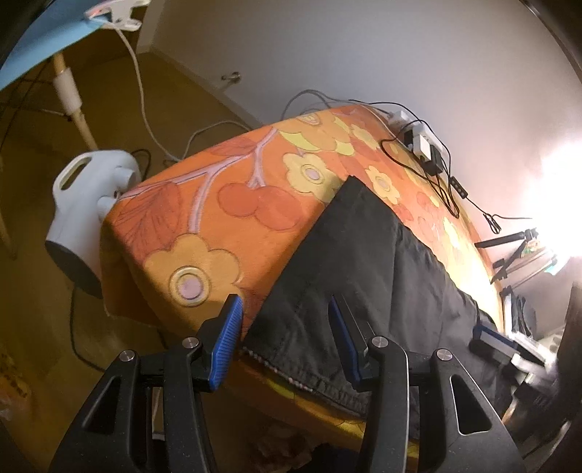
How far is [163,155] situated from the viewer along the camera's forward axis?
54.7 centimetres

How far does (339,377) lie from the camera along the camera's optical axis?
0.401ft

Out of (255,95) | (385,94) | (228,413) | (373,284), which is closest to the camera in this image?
(373,284)

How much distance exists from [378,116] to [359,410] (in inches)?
22.72

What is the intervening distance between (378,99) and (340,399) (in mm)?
656

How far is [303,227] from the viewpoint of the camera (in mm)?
180

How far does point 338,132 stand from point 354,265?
8.86 inches

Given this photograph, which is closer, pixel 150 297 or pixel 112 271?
pixel 150 297

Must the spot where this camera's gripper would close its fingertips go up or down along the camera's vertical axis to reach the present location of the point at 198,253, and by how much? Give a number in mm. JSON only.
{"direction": "up", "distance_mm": 27}

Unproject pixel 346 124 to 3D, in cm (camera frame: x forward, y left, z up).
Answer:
(33.7, -10.1, 19.9)

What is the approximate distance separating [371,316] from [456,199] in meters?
0.584

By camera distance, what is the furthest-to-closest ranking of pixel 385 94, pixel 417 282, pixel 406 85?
pixel 385 94
pixel 406 85
pixel 417 282

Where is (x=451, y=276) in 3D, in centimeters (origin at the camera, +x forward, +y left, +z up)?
(27.3, -25.0, -5.4)

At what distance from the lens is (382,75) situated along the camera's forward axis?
0.439m

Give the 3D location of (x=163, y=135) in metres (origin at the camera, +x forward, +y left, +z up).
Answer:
(0.577, 0.398, 0.339)

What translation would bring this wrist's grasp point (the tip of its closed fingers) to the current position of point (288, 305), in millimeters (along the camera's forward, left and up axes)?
(2, -1, -4)

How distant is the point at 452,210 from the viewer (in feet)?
1.406

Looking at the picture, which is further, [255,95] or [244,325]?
[255,95]

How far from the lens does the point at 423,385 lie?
0.058 m

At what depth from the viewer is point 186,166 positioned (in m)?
0.159

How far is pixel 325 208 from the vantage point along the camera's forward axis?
0.195m

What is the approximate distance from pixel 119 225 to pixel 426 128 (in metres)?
0.596

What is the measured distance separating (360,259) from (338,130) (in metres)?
0.224

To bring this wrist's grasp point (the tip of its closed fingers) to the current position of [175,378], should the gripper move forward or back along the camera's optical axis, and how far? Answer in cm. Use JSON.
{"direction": "back", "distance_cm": 7.8}

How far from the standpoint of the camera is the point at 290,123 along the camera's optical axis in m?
0.256

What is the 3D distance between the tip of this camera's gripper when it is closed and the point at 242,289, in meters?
0.029

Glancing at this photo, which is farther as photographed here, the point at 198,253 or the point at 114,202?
the point at 114,202
